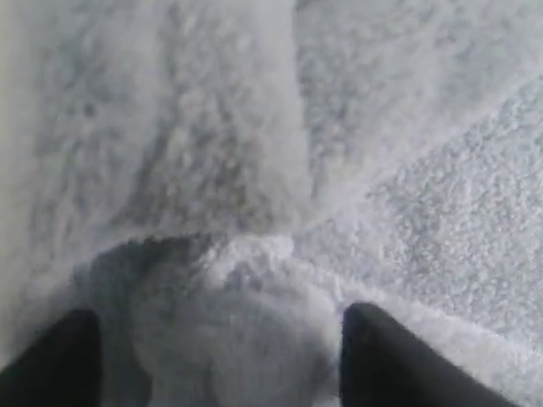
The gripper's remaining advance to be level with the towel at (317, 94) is 0.05 metres.
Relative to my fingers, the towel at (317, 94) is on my right.
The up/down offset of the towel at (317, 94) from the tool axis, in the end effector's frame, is 0.04 metres up.
